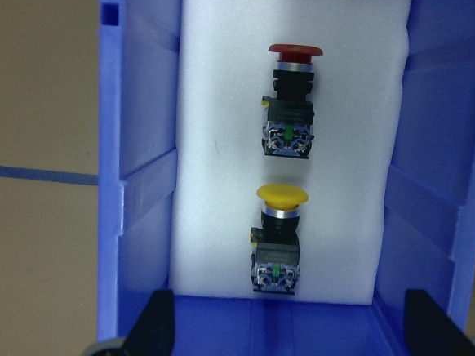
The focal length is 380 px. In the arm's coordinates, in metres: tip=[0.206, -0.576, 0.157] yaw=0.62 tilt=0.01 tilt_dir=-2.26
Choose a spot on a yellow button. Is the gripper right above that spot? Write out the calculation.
Yellow button: pixel (281, 197)
Spot straight below the gripper: (282, 219)
Gap right in the picture: about 0.001 m
Gap up in the picture: about 0.017 m
Picture right, in the arm's axes = (cos(yaw), sin(yaw)) = (cos(0.62), sin(0.62)) = (0.814, 0.581)
Picture up, in the arm's axes = (-sin(yaw), cos(yaw)) = (-0.581, 0.814)
Move = gap right * picture right + gap up * picture up = 0.001 * (0.814, 0.581) + 0.017 * (-0.581, 0.814) = (-0.009, 0.014) m
Target = tip + move = (0.206, -0.576) + (-0.009, 0.014) = (0.197, -0.562) m
Length of the move = sqrt((-0.009)^2 + 0.014^2) = 0.017 m
Lined up (within 0.02 m)? 0.017 < 0.02, so yes
